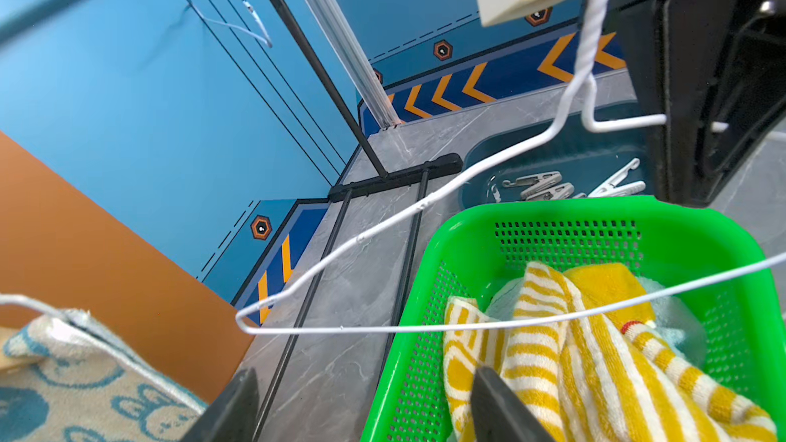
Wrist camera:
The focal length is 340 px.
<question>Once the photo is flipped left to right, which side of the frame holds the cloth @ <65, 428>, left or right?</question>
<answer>right</answer>
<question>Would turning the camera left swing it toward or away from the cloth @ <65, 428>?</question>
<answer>toward</answer>
